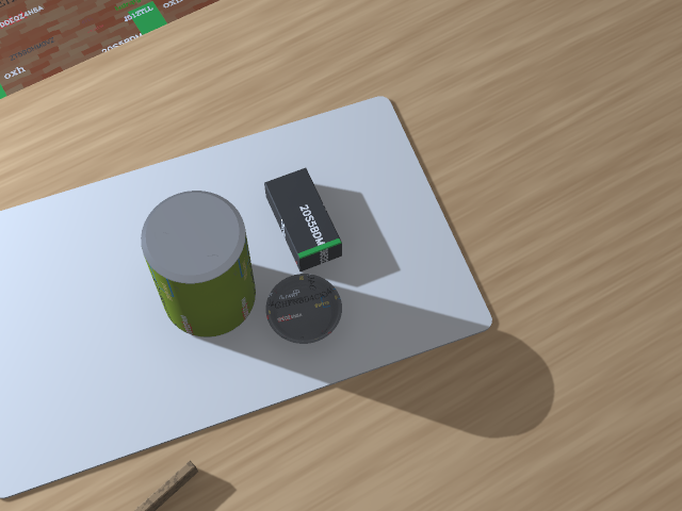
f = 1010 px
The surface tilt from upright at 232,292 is 0°.
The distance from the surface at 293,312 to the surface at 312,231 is 3 inches.
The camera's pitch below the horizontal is 64°.
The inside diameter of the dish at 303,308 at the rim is 2 inches.
